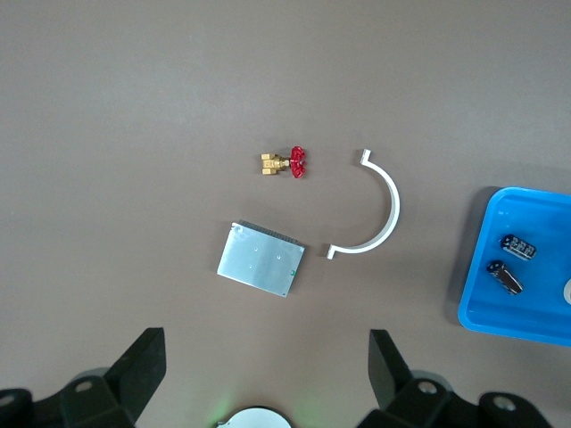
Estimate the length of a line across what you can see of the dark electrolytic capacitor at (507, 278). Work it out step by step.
Actual size ≈ 6.9 cm
Edge pixels: (491, 262), (519, 291)
Apparent size = √((519 - 491)² + (291 - 262)²) = 40 px
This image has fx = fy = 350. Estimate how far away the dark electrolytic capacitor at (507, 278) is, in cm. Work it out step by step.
Distance = focal length × actual size / apparent size = 350 × 6.9 / 40 = 60.4 cm
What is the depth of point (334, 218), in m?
0.617
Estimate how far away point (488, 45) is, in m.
0.551
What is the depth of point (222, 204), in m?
0.621
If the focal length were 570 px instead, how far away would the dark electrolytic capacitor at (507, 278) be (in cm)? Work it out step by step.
Distance = focal length × actual size / apparent size = 570 × 6.9 / 40 = 98.3 cm
